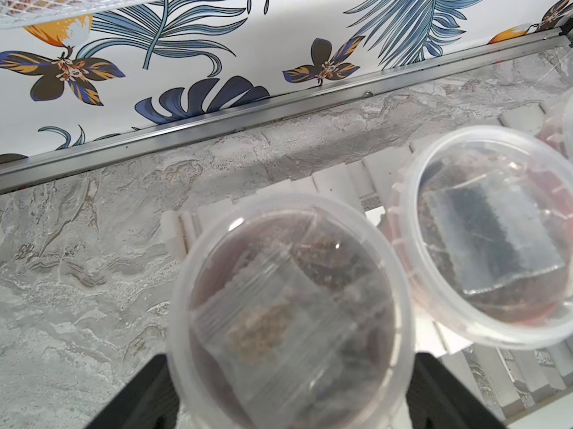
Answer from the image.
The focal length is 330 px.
Please estimate the fingertips' distance from the container located at (x=499, y=234). 79 mm
